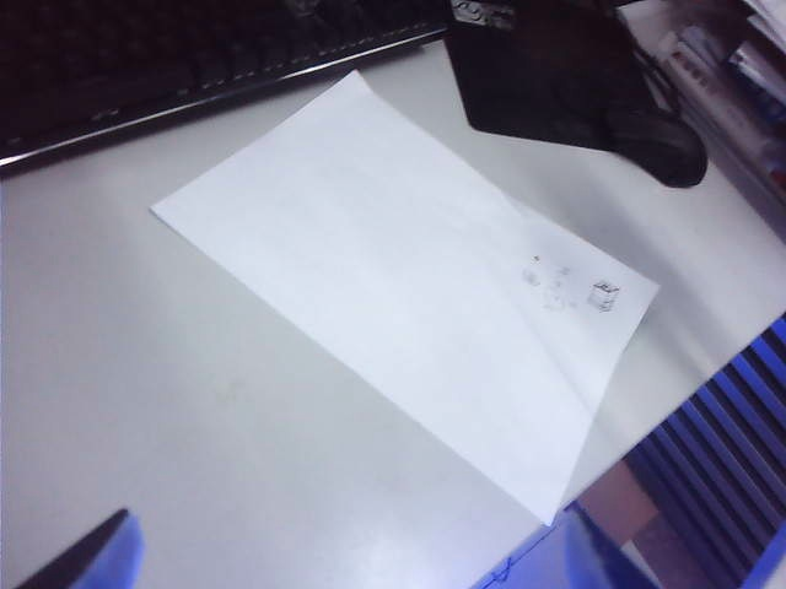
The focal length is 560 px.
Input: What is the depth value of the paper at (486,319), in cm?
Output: 37.7 cm or so.
